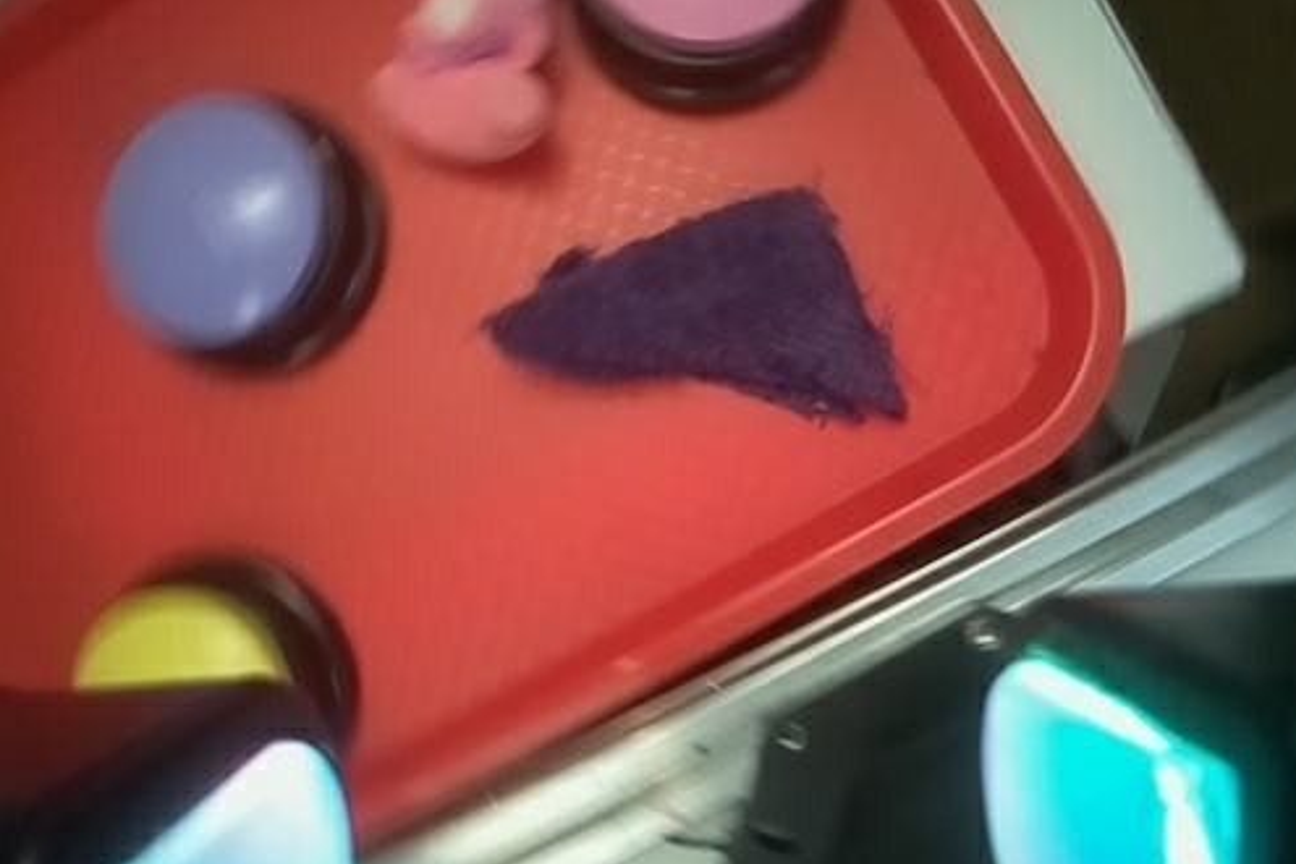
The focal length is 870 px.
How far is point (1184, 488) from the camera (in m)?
0.249
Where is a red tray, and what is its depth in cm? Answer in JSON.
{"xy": [530, 545], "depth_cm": 27.2}
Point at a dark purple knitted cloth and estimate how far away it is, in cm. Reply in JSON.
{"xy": [744, 302], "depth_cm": 25.2}
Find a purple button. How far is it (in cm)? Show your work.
Position in the image: (216, 218)
Endpoints: (216, 98), (216, 346)
Apparent span = 346 − 98 = 248 px
Physical span ≈ 7.3 cm
Distance = focal length × physical span ÷ apparent span = 870 × 7.3 ÷ 248 = 25.6 cm
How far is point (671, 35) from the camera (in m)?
0.245
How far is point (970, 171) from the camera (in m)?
0.267
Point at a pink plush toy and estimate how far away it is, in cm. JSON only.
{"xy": [459, 87], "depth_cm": 24.7}
